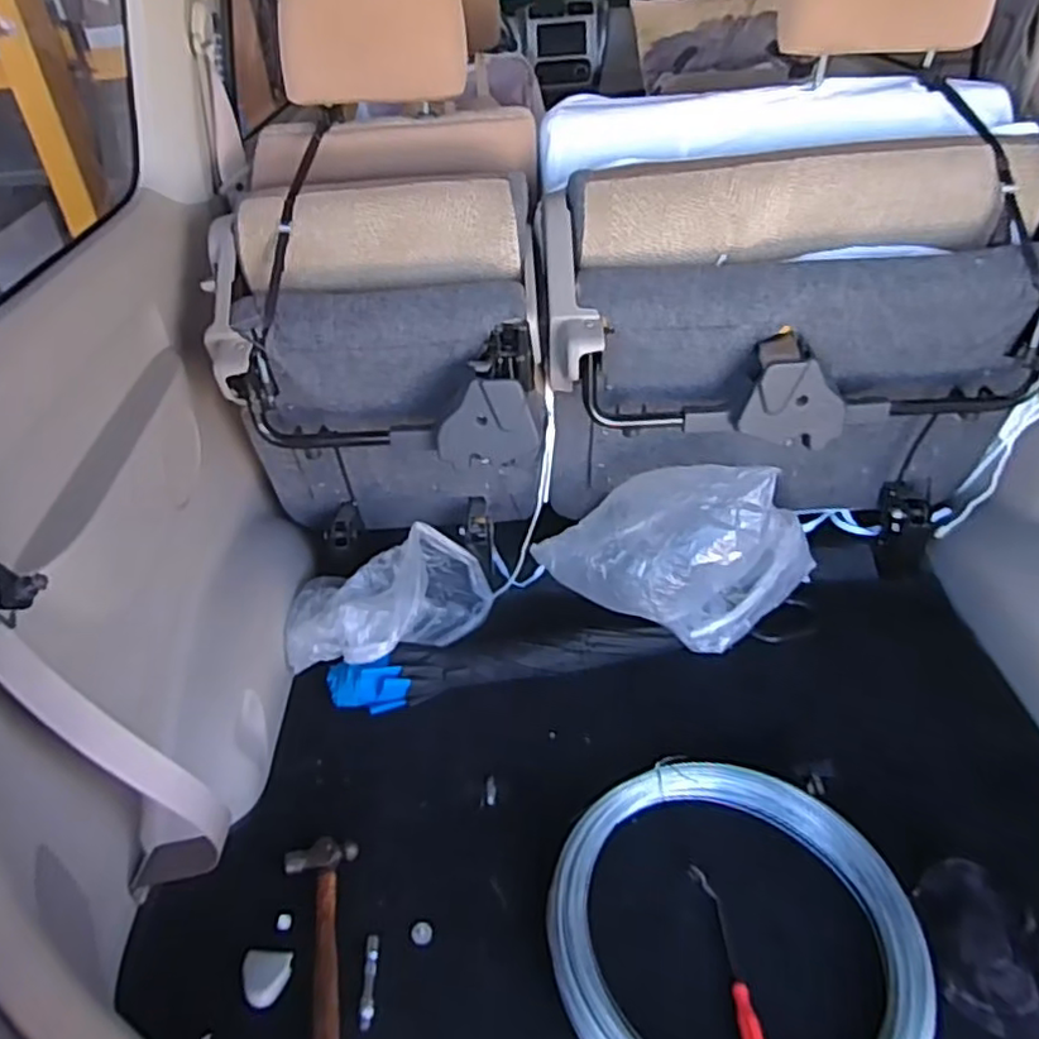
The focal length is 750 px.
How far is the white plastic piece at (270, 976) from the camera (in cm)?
89.8
